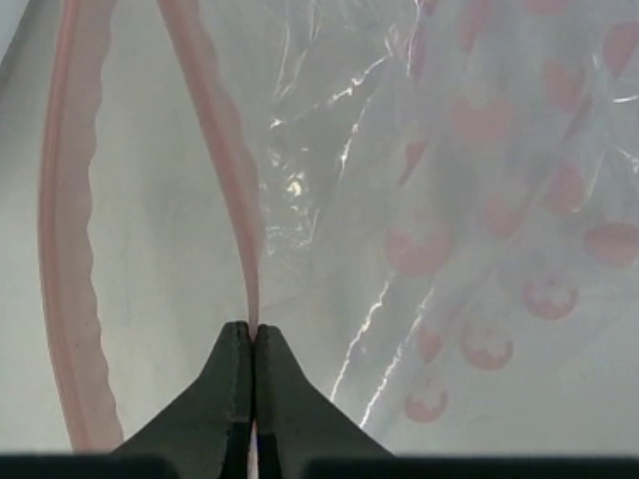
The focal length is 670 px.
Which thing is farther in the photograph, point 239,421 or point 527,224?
point 527,224

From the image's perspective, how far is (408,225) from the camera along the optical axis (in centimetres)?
35.6

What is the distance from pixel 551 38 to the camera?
1.173 ft

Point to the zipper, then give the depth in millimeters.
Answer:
(70, 128), 347 millimeters

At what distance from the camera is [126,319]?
0.36m

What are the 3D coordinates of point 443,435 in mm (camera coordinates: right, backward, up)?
(67, -369, -107)

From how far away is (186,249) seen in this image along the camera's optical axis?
358 millimetres

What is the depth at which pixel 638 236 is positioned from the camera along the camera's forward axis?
36.7 centimetres

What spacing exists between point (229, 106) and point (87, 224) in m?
0.10

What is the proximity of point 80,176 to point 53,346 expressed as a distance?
0.315ft

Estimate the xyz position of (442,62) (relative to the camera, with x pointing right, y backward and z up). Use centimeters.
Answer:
(6.3, -35.3, 9.2)

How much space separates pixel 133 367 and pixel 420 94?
0.21m

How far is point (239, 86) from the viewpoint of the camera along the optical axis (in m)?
0.35

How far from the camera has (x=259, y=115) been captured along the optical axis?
35.3 centimetres

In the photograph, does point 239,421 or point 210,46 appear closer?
point 239,421

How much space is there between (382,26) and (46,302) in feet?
0.77

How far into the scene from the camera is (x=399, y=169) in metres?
0.35

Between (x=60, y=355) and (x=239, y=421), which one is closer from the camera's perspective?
(x=239, y=421)
